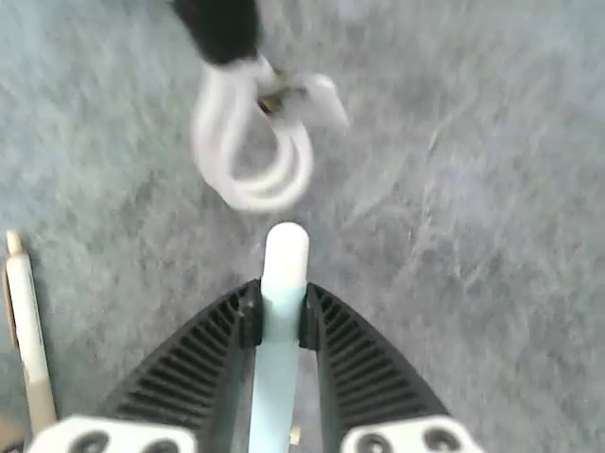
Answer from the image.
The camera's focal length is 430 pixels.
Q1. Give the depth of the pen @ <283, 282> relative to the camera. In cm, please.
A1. 12.7 centimeters

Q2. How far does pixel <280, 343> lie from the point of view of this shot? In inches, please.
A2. 5.1 inches

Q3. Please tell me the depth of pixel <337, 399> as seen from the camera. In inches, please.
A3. 3.5 inches

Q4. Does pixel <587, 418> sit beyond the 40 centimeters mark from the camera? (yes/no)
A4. no

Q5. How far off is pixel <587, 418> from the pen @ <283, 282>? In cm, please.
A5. 19.9 centimeters

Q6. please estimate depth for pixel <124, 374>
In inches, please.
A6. 9.0 inches

